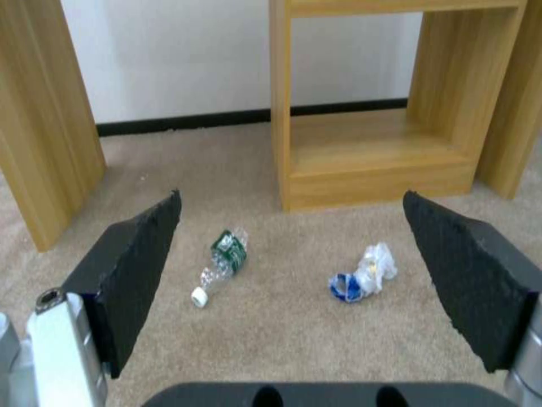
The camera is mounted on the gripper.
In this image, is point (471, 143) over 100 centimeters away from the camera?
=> no
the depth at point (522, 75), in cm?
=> 72.4 centimeters
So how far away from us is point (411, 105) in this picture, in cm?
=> 103.7 centimeters
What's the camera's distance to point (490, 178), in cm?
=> 83.7 centimeters
